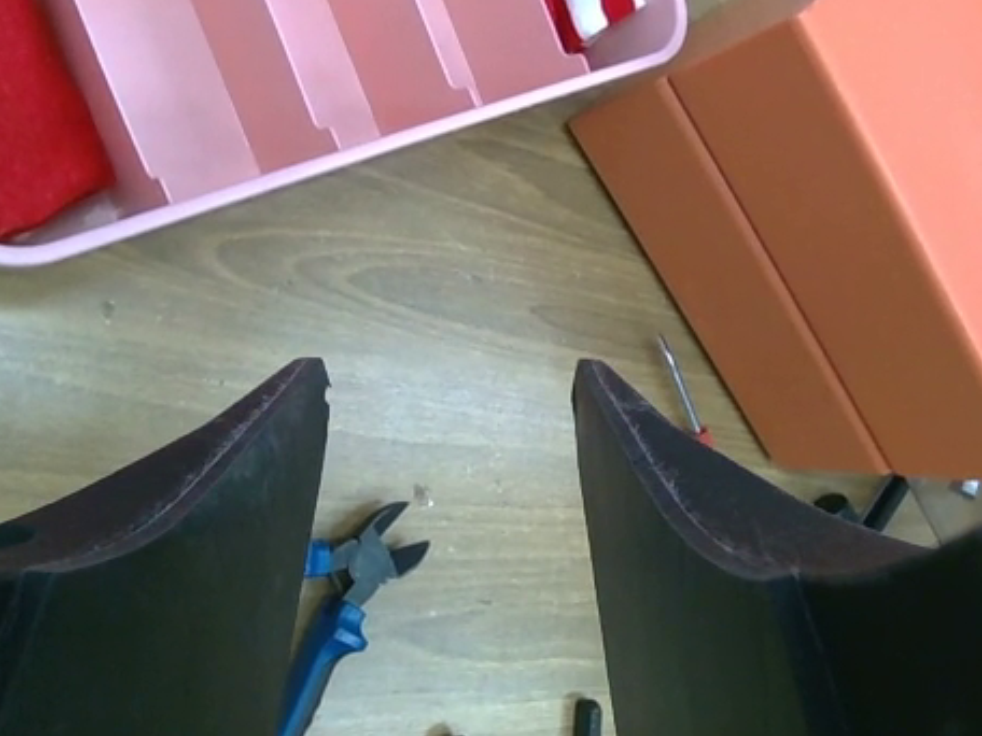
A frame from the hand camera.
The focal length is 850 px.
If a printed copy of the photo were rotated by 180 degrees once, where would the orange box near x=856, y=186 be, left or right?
left
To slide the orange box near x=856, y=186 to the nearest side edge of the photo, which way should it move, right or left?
right
